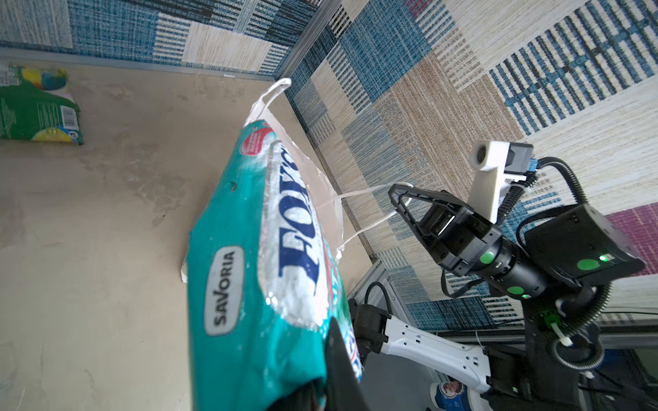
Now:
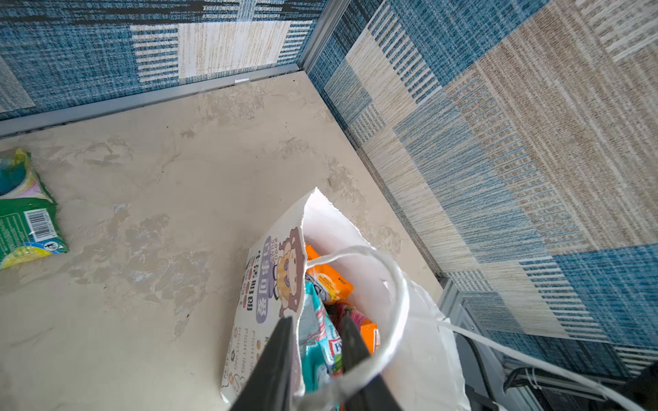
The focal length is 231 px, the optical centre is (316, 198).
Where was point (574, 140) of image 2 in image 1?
[444, 141]
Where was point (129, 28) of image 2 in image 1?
[157, 14]
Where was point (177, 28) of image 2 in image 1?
[190, 23]
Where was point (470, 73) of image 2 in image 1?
[387, 95]
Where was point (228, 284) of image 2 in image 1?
[198, 204]
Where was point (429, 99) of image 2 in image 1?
[364, 111]
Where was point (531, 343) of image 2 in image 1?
[435, 309]
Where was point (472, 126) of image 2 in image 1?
[390, 131]
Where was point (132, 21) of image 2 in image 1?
[161, 10]
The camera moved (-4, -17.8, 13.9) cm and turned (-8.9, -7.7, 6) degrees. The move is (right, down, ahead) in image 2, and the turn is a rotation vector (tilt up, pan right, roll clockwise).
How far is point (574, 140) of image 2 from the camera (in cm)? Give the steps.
In image 1: (444, 141)
Lens distortion: small
With the camera's turn undone = (444, 141) rotated by (8.9, 7.7, -6) degrees = (488, 76)
Disparity in x = 488 - 574 = -86 px
Pixels from centre = 488 - 316 = 172 px
Depth = (focal length * move right - pixels from centre * move ahead) / disparity = (231 * (-4) - 172 * 13.9) / (-86) = (-924 - 2390.8) / (-86) = -3314.8 / (-86) = 38.5 cm
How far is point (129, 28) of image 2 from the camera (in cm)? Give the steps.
In image 1: (157, 14)
Lens distortion: small, but non-square pixels can throw off triangulation
Depth ≈ 33.8 cm
